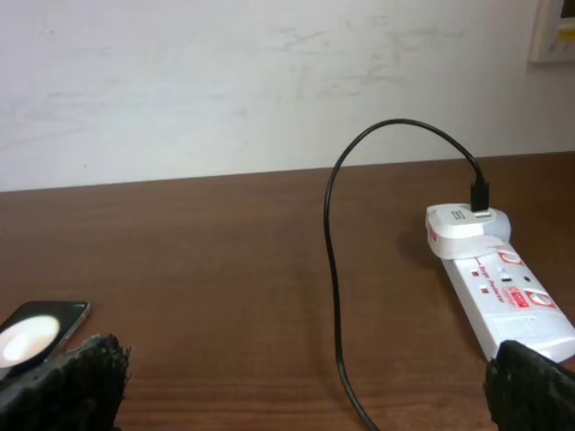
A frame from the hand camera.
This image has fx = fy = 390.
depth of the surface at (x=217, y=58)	54.7cm.
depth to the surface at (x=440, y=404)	25.8cm.
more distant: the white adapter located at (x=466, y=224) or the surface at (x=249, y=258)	The surface at (x=249, y=258).
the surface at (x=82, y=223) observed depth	54.4cm.
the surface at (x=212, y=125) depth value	59.5cm.
